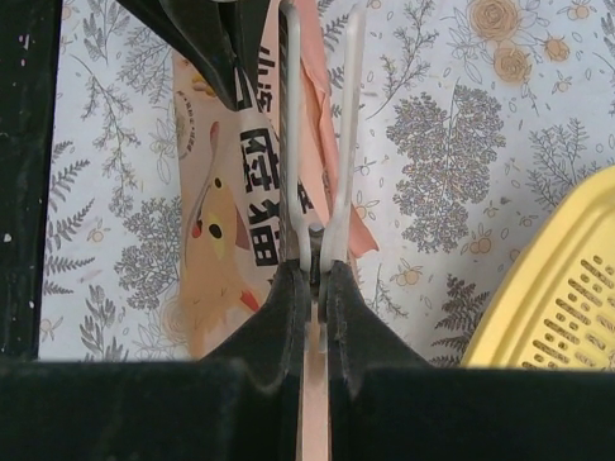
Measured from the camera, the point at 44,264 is 14.5 in away.
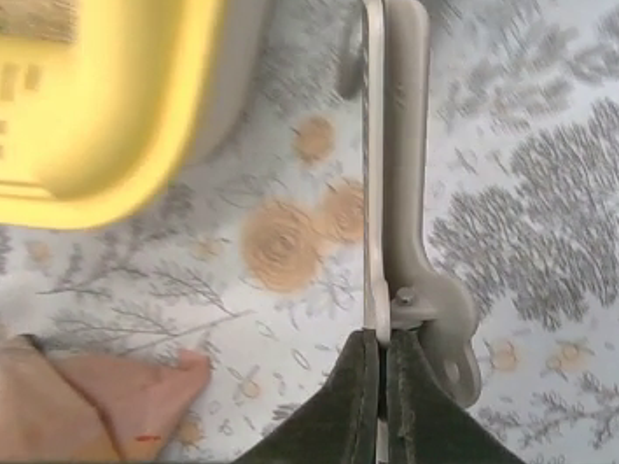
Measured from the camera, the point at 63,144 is 10.4 in away.
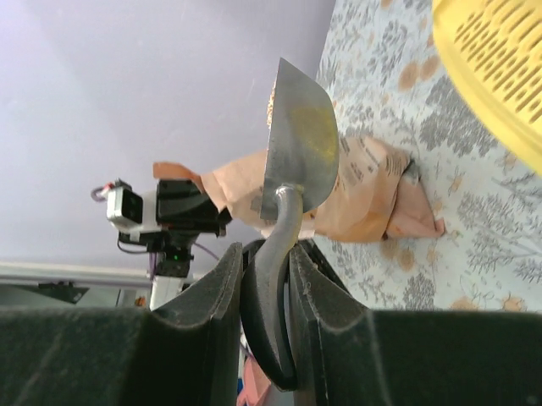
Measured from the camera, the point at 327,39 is 30.5 in away.
